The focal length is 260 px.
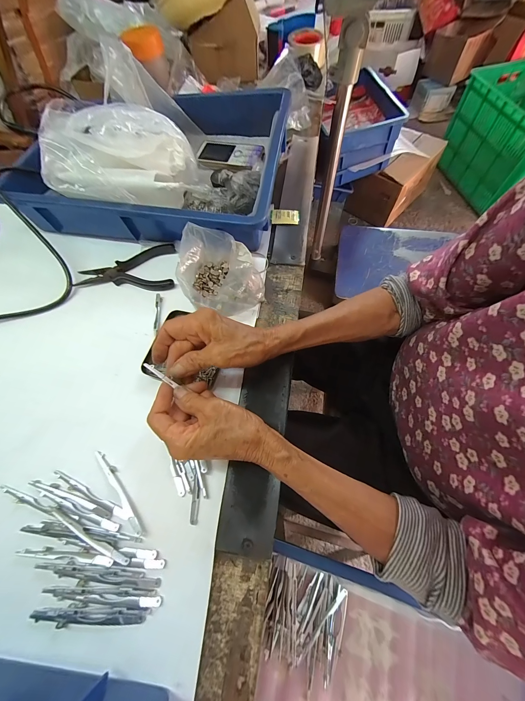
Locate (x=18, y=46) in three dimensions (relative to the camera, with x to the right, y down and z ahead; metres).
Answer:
(-0.797, -0.994, 0.845)

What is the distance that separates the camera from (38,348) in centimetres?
37.1

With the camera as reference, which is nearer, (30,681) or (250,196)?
(30,681)

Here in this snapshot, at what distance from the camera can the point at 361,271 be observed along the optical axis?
107.4 cm

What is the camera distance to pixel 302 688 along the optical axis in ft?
1.06

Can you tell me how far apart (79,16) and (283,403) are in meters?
0.98

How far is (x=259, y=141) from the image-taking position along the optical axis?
0.51 m

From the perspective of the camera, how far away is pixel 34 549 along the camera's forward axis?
0.25 m

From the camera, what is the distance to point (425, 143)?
4.256ft

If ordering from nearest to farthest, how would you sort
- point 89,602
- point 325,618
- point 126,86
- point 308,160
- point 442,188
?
point 89,602 < point 325,618 < point 126,86 < point 308,160 < point 442,188

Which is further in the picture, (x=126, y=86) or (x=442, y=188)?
(x=442, y=188)

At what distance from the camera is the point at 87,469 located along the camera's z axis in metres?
0.28

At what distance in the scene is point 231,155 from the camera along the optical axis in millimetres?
468

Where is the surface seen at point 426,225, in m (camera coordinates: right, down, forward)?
(0.869, -0.664, 1.373)

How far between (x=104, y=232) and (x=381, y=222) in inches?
51.86

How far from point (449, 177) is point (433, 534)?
6.067ft

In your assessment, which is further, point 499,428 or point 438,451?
point 438,451

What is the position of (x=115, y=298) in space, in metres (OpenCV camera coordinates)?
(-0.224, -0.079, 0.392)

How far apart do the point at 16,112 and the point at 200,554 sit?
5.265ft

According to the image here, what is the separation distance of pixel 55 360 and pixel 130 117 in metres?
0.35

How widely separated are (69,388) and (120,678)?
29.0 cm

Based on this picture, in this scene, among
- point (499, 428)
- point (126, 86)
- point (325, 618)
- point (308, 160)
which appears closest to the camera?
point (499, 428)

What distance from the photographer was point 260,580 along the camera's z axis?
0.23 metres
